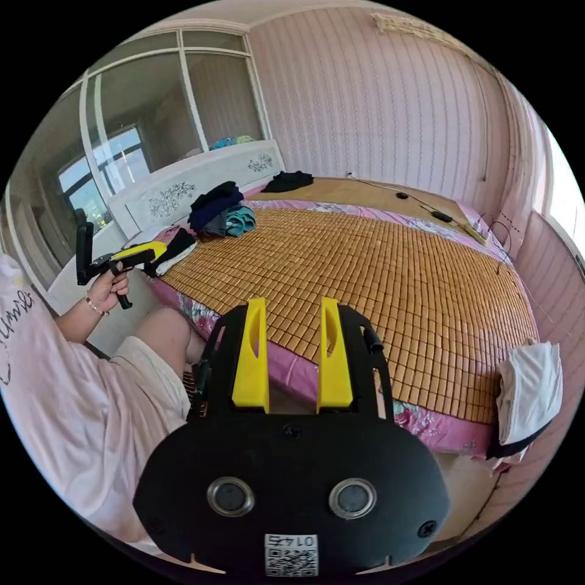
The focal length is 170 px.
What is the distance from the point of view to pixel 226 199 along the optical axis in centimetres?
75.3

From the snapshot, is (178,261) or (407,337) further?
(178,261)

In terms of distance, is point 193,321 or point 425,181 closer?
point 193,321

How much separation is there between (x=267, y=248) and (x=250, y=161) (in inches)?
53.27

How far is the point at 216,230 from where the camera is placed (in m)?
0.82

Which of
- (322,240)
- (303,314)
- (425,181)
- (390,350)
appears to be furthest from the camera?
(425,181)

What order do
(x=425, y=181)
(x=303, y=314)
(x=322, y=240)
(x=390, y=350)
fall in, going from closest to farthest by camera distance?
(x=390, y=350), (x=303, y=314), (x=322, y=240), (x=425, y=181)

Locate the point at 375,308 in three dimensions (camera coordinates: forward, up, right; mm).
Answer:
(445, -32, 229)

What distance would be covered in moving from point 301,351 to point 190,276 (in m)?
0.60

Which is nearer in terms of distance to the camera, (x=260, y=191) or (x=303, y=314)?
(x=303, y=314)

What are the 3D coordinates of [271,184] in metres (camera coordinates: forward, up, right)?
(1.435, 1.079, -0.209)

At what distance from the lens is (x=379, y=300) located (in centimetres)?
45.9

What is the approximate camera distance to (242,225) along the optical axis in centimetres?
85.3

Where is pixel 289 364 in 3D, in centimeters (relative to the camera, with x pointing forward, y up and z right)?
(38.2, -15.6, -0.8)

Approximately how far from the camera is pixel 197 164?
1004 millimetres

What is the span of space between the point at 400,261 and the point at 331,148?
5.312ft

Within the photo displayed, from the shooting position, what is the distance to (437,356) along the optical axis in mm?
317

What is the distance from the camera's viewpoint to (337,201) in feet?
3.38

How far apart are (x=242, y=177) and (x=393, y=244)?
148.5cm

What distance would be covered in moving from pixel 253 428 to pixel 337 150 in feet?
6.80

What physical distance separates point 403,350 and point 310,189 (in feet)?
4.69

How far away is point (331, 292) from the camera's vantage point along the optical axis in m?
0.50

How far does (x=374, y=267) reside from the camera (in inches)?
21.75
